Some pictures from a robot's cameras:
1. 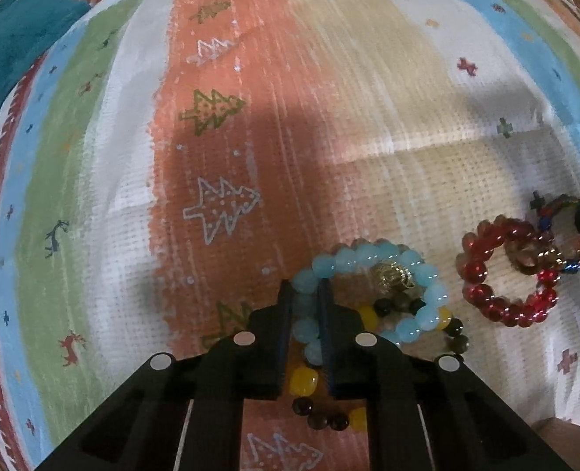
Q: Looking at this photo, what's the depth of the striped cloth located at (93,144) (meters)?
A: 0.159
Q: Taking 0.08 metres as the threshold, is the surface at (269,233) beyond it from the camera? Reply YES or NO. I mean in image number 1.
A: YES
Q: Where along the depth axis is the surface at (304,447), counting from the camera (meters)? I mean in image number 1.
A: 0.101
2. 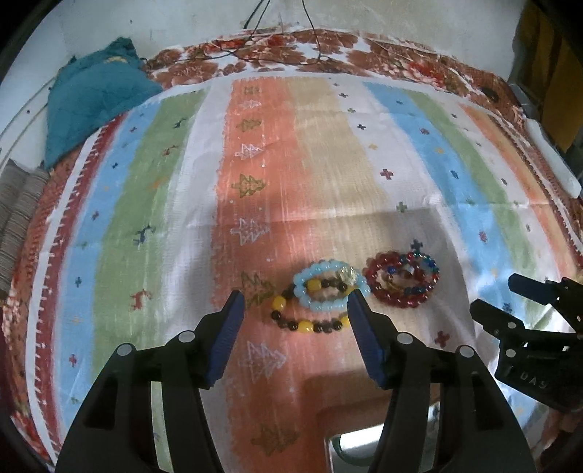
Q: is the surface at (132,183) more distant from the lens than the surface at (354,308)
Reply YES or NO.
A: YES
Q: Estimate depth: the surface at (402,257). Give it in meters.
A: 0.226
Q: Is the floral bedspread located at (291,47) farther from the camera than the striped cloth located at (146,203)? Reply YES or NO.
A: YES
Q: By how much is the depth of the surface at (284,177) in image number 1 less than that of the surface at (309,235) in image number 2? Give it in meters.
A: 0.107
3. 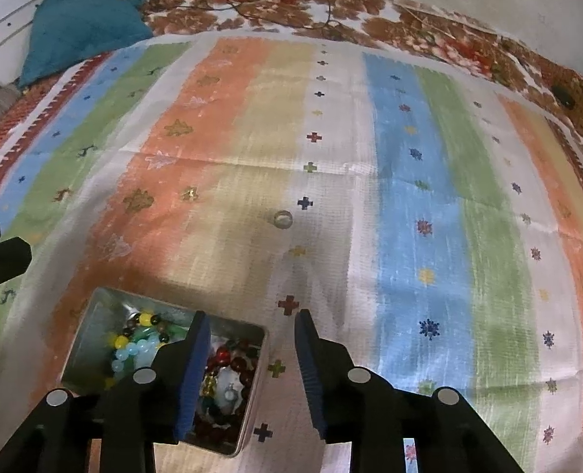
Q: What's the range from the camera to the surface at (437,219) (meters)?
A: 0.320
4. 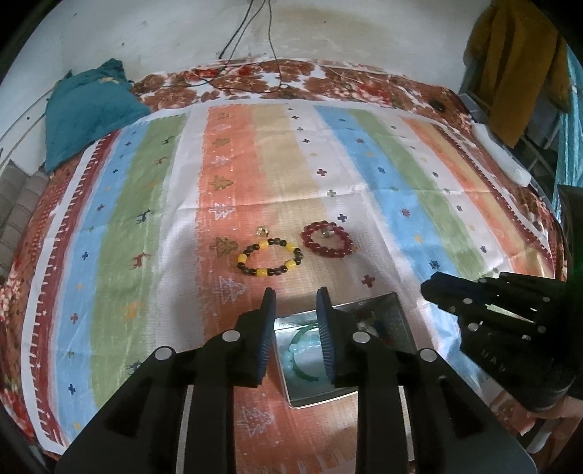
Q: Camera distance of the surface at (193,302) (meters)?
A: 0.251
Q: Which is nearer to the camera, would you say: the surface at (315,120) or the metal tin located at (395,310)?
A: metal tin located at (395,310)
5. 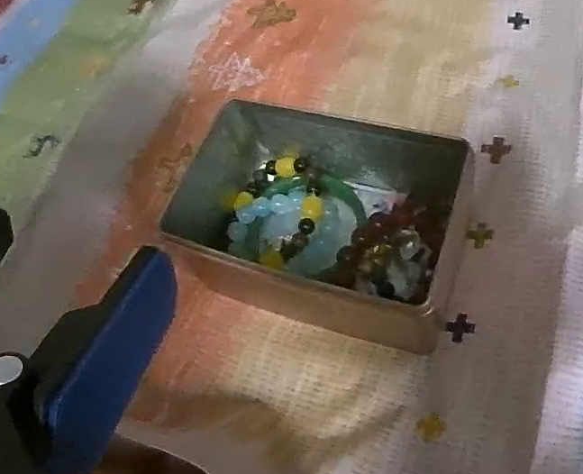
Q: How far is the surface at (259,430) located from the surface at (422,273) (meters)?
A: 0.119
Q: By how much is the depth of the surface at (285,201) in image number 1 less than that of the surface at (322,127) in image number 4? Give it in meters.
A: 0.387
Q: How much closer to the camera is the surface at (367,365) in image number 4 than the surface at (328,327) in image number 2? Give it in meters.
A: 0.132
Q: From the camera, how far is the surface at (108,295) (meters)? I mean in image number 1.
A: 0.130
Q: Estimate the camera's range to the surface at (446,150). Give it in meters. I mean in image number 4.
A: 0.595
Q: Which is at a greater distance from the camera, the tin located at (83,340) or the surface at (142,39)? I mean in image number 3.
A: surface at (142,39)
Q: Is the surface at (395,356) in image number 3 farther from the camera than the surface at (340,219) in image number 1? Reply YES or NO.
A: YES
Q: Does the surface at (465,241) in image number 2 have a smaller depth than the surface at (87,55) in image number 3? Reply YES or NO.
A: YES
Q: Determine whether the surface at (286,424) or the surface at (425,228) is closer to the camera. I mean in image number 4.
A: surface at (286,424)
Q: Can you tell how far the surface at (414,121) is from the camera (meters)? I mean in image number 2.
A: 0.366
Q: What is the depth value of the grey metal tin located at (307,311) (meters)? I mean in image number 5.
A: 0.279
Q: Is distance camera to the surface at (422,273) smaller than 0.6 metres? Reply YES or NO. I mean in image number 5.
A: YES
